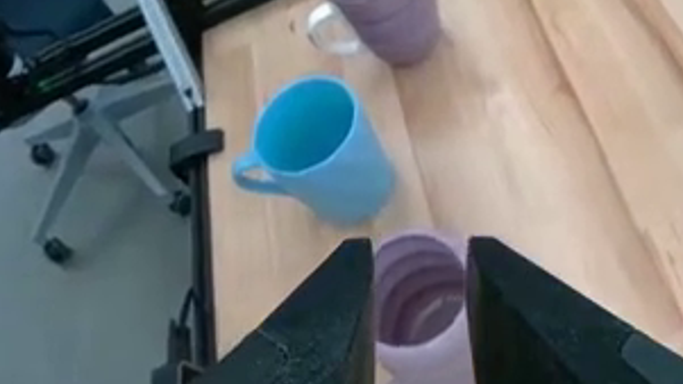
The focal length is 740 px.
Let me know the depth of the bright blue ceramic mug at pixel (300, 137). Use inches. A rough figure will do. Approx. 23 inches
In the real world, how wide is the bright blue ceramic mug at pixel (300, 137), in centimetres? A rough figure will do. Approx. 11 centimetres
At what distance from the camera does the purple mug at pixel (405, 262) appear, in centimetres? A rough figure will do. Approx. 47 centimetres
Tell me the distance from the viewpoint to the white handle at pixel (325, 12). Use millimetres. Approx. 624 millimetres
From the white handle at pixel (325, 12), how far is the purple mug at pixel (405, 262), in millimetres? Approx. 248 millimetres
